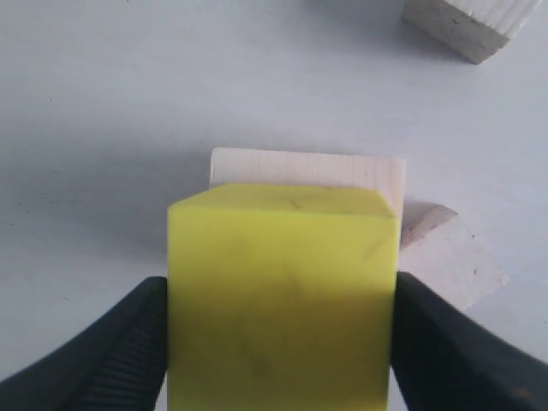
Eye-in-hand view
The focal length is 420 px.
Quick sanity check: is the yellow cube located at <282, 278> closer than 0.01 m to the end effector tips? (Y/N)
N
